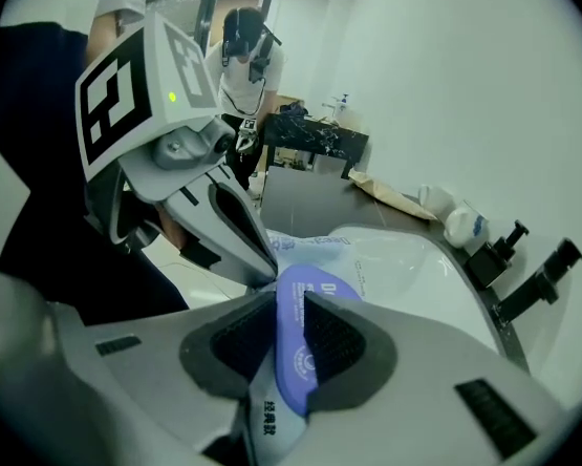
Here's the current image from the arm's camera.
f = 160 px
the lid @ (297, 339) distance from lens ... 10.8 cm.
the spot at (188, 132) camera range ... 7.8 cm.
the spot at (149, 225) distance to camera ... 8.4 cm.
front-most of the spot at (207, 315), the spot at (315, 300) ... The spot at (207, 315).
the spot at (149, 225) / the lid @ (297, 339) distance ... 13.1 cm.
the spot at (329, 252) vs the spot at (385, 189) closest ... The spot at (329, 252).
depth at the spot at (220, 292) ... 86.1 cm.
